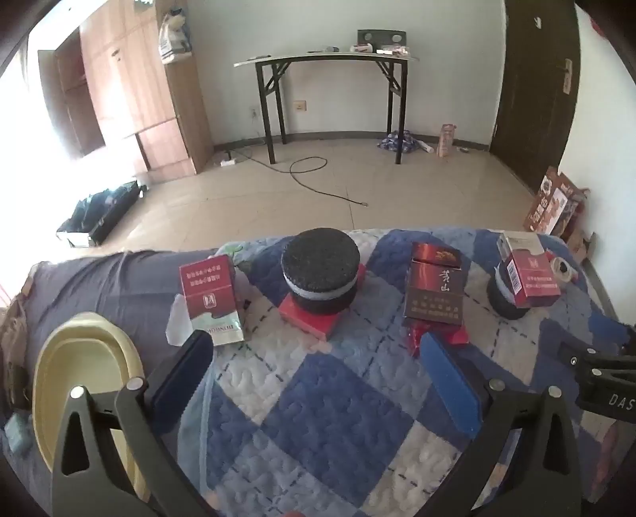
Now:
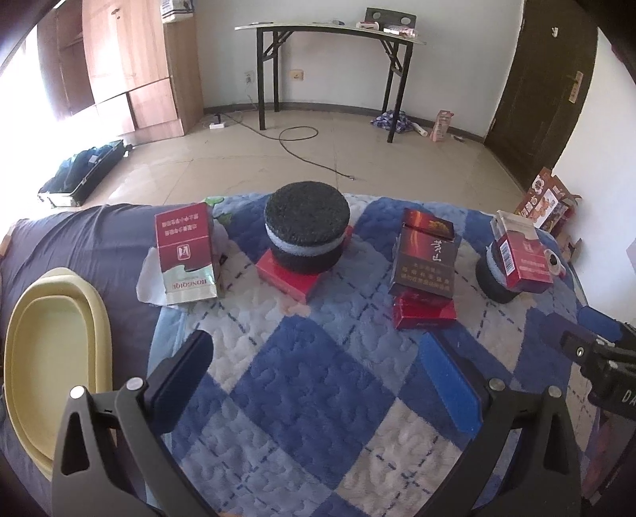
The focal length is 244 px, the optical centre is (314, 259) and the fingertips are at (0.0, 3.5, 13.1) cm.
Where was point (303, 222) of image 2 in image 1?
[316, 271]
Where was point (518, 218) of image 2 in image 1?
[523, 235]
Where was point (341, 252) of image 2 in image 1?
[355, 292]
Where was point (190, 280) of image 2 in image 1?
[217, 326]
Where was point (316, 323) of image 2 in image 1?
[337, 358]
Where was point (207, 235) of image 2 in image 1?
[230, 284]
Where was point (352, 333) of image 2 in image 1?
[371, 365]
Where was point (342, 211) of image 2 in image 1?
[351, 256]
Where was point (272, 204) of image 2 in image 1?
[287, 254]
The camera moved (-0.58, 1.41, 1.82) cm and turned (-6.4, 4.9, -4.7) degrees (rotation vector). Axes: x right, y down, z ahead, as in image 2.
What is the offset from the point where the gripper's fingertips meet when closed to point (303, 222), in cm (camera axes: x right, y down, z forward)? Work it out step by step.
Match in image 1: (316, 271)
Lens distortion: small
Corrected for the turn = (316, 271) rotated by (6.4, -4.9, 4.7) degrees = (295, 243)
Shift in y = 243 − 222 = 21 px
Pixels from centre = 243 − 259 = -16 px
Depth = (focal length × move down − pixels from centre × move ahead) ÷ shift = (244 × 1.41 − (-16) × 1.82) ÷ 21 = (344.04 − (-29.12)) ÷ 21 = 373.16 ÷ 21 = 17.8 cm
Right of the camera = (x − centre x) × depth ÷ focal length = (303 − 314) × 17.8 ÷ 244 = -0.8 cm
Down from the camera = (y − centre y) × depth ÷ focal length = (222 − 259) × 17.8 ÷ 244 = -2.7 cm
Offset = (right, down, depth) − fingertips = (-0.8, -2.7, 17.8) − (0.0, 3.5, 13.1) = (-0.8, -6.2, 4.7) cm
Would the fingertips close on that exact spot? no
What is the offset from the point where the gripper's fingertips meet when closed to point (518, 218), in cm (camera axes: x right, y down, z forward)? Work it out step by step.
Match in image 1: (523, 235)
Lens distortion: large, but it has little effect on this depth
Corrected for the turn = (523, 235) rotated by (6.4, -4.9, 4.7) degrees = (494, 225)
Shift in x = 494 − 518 = -24 px
Pixels from centre = 494 − 314 = 180 px
Depth = (focal length × move right − pixels from centre × move ahead) ÷ shift = (244 × (-0.58) − 180 × 1.82) ÷ (-24) = (-141.52 − 327.6) ÷ (-24) = -469.12 ÷ (-24) = 19.5 cm
Right of the camera ≈ 22.5 cm
Down from the camera ≈ -4.5 cm
Offset = (right, down, depth) − fingertips = (22.5, -4.5, 19.5) − (0.0, 3.5, 13.1) = (22.5, -8.0, 6.4) cm
Would the fingertips close on that exact spot? no
